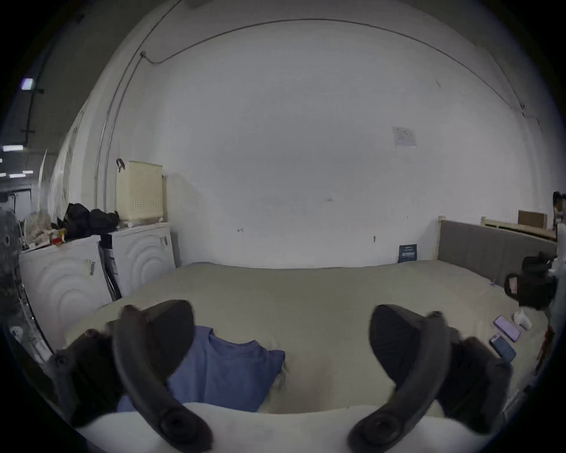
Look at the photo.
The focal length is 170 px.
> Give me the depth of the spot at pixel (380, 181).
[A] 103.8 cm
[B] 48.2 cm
A
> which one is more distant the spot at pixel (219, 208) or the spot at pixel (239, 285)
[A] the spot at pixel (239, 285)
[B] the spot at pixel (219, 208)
B
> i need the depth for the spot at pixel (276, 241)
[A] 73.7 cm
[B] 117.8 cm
B
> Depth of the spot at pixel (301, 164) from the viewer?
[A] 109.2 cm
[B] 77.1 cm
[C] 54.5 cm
A
